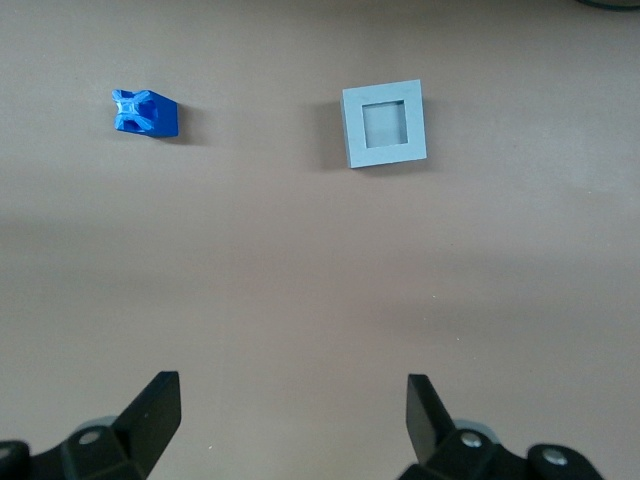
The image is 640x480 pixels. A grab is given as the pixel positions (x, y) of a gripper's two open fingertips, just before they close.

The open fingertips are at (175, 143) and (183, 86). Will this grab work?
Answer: No

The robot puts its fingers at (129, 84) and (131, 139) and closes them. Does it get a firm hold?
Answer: Yes

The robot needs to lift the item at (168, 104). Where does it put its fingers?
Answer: [[124, 144], [162, 82]]

